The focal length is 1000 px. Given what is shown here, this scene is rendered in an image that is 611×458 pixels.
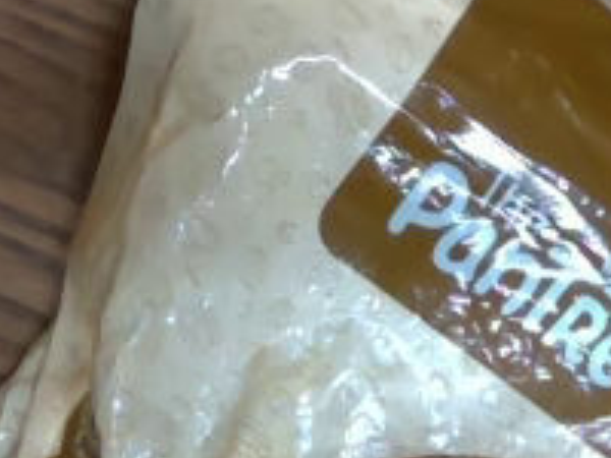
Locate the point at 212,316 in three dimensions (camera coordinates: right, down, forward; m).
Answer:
(-0.014, 0.013, 0.147)

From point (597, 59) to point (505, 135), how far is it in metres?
0.024

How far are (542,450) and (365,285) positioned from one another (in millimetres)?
38

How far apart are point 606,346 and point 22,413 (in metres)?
0.096

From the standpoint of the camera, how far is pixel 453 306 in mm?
150

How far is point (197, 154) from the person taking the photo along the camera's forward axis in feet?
0.474

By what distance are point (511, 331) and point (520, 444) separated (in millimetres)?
18

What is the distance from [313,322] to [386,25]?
46 millimetres

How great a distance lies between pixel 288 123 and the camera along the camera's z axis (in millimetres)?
147

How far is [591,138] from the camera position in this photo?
0.154m

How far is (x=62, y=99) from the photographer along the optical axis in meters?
0.176

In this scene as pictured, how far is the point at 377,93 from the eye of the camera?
14.9 cm

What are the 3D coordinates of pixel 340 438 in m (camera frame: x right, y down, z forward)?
(0.005, 0.032, 0.150)

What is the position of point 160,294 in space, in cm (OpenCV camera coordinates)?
(-2.1, 1.0, 14.6)

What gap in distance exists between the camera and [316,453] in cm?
14.9

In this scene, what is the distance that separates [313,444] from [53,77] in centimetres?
7.9

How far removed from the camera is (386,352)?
0.492 feet

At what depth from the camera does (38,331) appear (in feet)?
0.574
